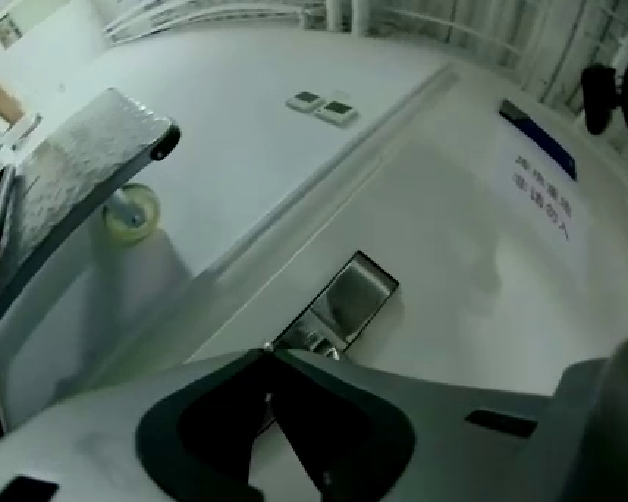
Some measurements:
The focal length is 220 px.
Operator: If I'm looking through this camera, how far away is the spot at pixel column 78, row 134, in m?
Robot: That's 0.305 m.
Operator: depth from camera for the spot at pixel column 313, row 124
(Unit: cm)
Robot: Maybe 52.6 cm.
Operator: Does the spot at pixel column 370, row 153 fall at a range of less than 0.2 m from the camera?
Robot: no
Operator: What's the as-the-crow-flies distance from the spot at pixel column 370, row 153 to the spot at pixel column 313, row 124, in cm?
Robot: The distance is about 18.6 cm.
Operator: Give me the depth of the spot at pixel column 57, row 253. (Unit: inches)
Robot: It's roughly 14.8 in from the lens.
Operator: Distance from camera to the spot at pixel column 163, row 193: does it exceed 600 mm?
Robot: no
